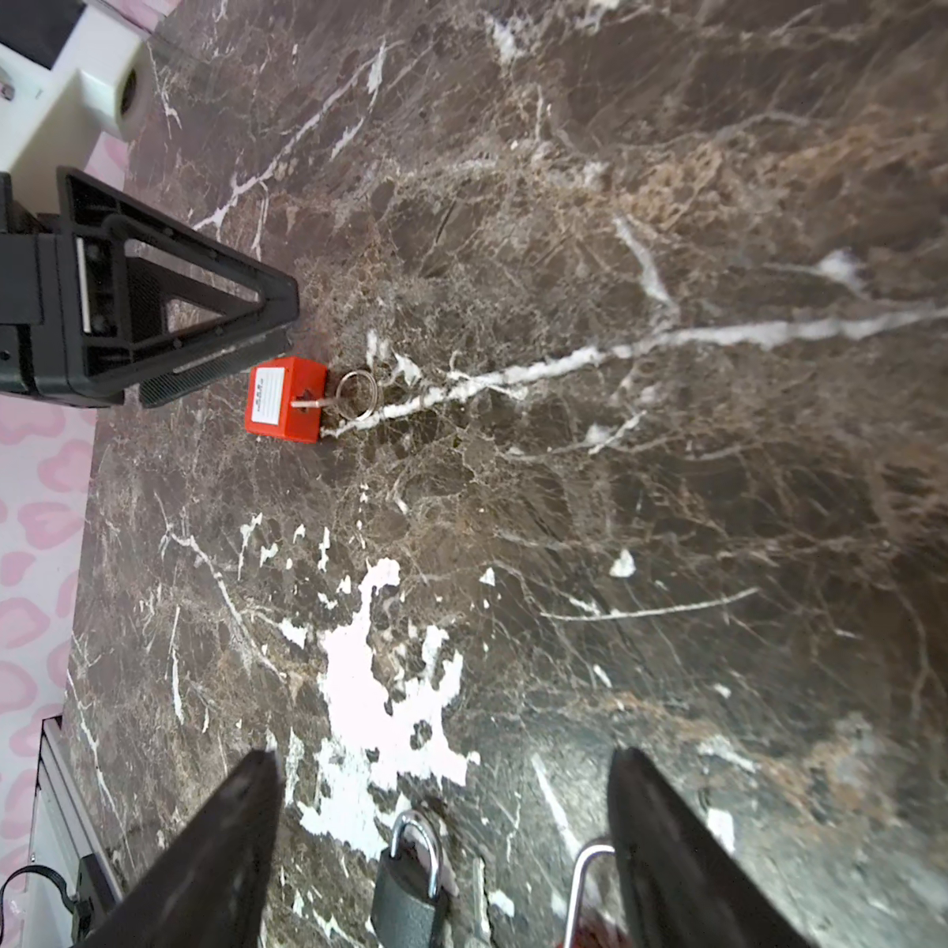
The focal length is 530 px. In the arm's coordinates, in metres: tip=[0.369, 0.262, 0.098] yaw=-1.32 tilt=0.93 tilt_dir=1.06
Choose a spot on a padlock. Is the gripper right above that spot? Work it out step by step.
Padlock: at (408, 913)
Where the gripper would land: (640, 686)
Offset right in the image: about -0.089 m
Offset up in the image: about -0.089 m
Image right, in the arm's axes = (cos(yaw), sin(yaw)) = (cos(-1.32), sin(-1.32)) = (0.248, -0.969)
Image up, in the arm's axes = (-sin(yaw), cos(yaw)) = (0.969, 0.248)
Move = offset right * image right + offset up * image up = -0.089 * (0.248, -0.969) + (-0.089) * (0.969, 0.248) = (-0.108, 0.064) m
Goal = tip + move = (0.369, 0.262) + (-0.108, 0.064) = (0.261, 0.326) m
Distance to move = sqrt((-0.108)^2 + 0.064^2) = 0.126 m
Lined up (within 0.02 m)? 0.126 >= 0.02, so no
